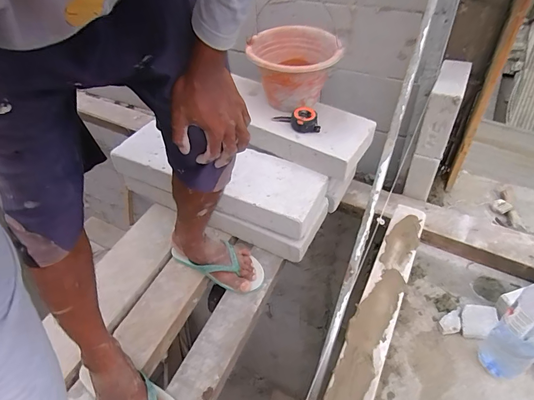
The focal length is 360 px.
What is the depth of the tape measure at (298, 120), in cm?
96.8
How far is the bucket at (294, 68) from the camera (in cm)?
102.1
